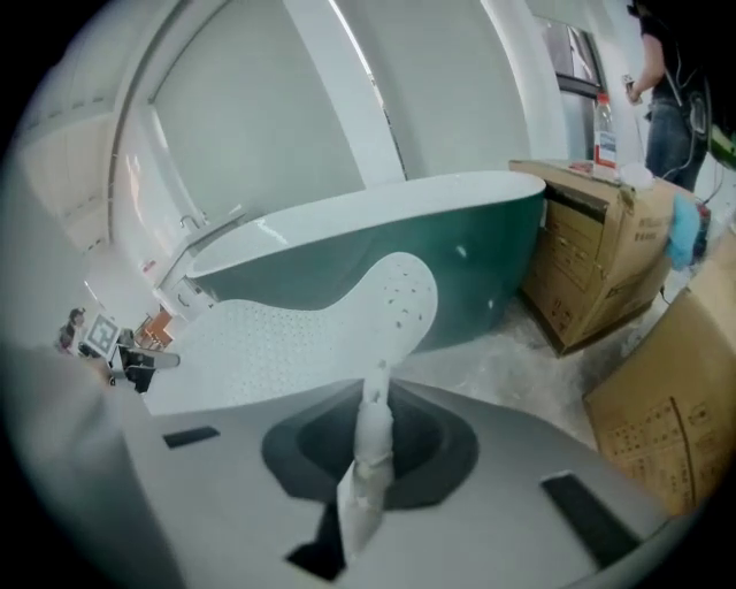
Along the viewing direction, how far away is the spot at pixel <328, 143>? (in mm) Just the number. 791
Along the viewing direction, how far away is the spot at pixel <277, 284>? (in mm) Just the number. 381
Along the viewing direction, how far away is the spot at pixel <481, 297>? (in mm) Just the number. 432
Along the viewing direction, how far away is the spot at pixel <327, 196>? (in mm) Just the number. 999
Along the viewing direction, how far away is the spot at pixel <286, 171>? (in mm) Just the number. 913
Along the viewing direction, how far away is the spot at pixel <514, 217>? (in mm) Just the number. 265
